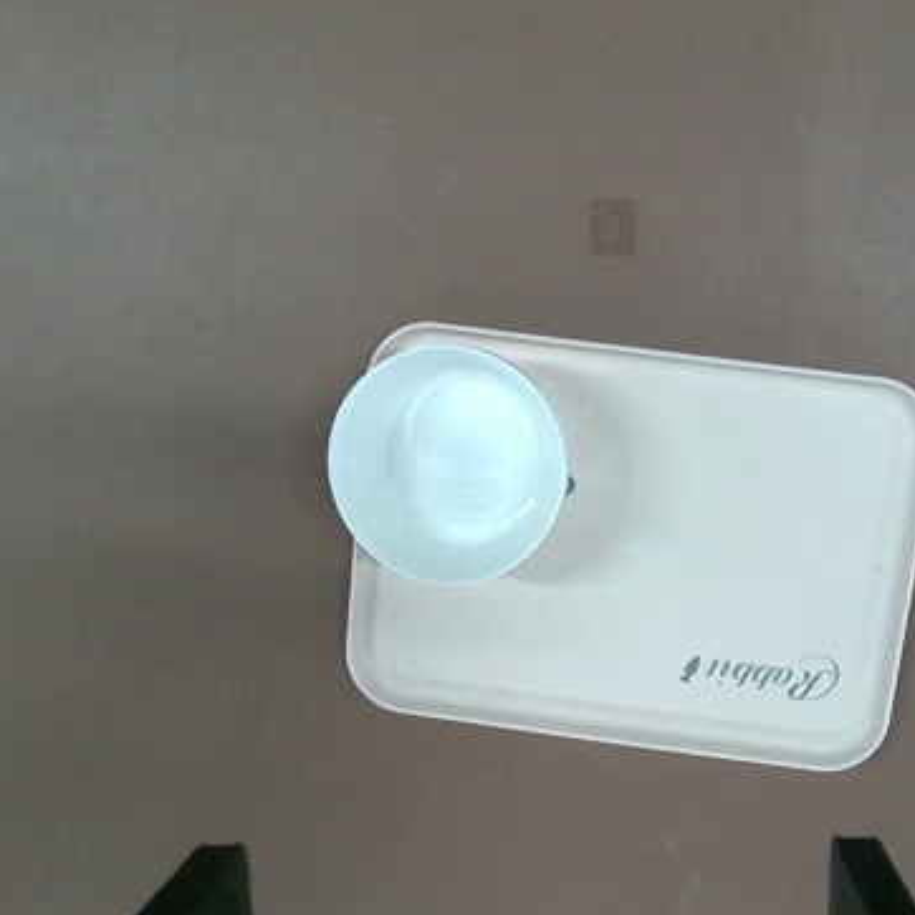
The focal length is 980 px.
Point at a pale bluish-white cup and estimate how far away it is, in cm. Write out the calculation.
Location: (451, 476)
Opposite edges: (329, 465), (564, 465)
Size in pixels = 564 - 329 = 235 px
Real size ≈ 11.7 cm
Depth = focal length * real size / size in pixels = 980 * 11.7 / 235 = 48.8 cm
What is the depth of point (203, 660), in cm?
56.9
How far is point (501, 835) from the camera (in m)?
0.575
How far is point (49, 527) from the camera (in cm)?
56.3
